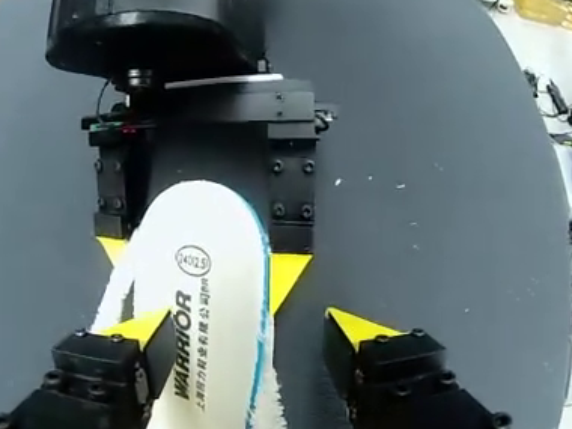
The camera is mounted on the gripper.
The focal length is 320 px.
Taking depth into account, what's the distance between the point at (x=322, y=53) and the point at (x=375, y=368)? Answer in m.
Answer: Straight line: 0.203 meters.
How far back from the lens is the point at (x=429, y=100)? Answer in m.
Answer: Maybe 0.198 meters.
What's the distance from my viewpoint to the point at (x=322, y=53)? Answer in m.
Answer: It's roughly 0.207 meters from the lens.
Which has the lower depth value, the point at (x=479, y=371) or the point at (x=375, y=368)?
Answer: The point at (x=375, y=368) is the nearer one.
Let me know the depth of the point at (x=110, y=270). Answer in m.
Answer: The depth is 0.171 meters.
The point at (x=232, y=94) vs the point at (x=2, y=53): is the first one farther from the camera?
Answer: no
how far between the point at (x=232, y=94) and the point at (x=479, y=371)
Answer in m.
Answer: Best guess: 0.212 meters.
